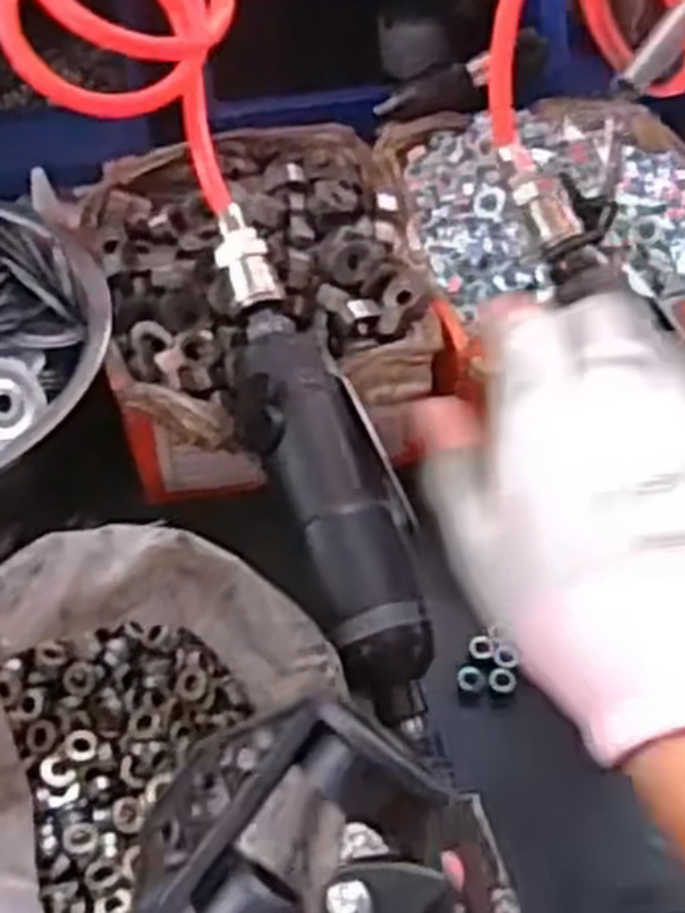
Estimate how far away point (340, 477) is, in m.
0.411
